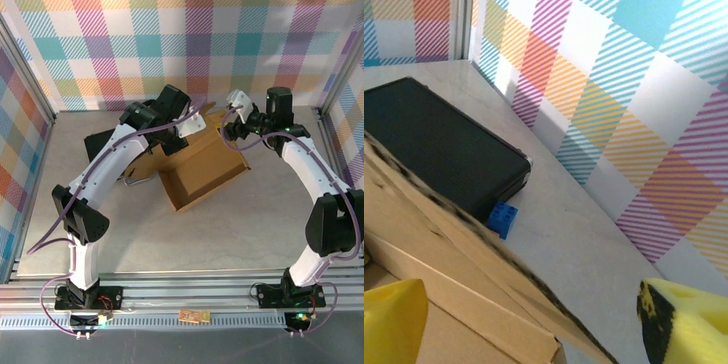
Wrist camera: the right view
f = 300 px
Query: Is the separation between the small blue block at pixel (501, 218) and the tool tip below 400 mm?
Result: Yes.
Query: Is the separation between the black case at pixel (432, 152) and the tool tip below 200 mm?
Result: No.
